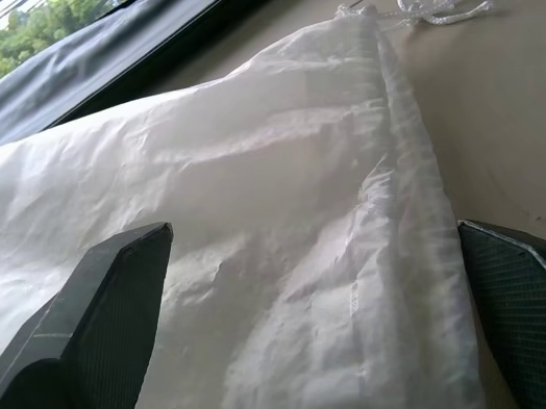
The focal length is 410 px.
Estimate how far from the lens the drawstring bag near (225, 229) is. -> 121 mm
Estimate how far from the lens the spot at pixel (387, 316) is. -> 80 mm
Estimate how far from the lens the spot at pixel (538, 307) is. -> 69 mm
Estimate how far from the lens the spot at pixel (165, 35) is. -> 277 mm
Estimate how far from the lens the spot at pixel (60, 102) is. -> 285 mm
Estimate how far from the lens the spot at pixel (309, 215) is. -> 113 mm
